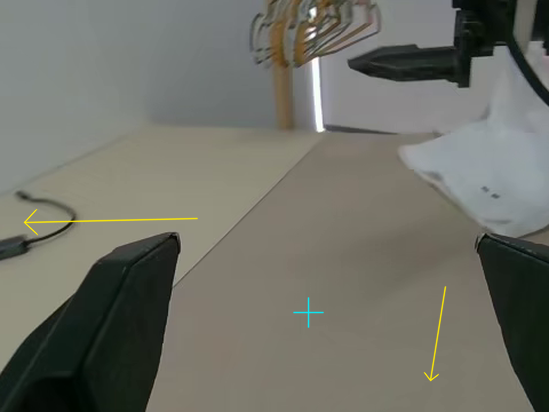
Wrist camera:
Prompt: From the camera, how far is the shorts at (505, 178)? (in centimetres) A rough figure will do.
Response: 53

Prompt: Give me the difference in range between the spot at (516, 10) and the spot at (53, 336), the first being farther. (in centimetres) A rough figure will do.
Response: 21

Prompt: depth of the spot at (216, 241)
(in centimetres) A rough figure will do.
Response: 47

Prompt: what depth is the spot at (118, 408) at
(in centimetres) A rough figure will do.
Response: 7

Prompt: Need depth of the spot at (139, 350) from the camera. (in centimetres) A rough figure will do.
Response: 8

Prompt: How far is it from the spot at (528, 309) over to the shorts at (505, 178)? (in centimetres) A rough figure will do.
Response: 51

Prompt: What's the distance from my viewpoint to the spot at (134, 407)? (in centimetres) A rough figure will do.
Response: 7

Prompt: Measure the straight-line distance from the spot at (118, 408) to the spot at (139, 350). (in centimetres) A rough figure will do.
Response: 1

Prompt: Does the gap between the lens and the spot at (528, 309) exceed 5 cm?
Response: Yes

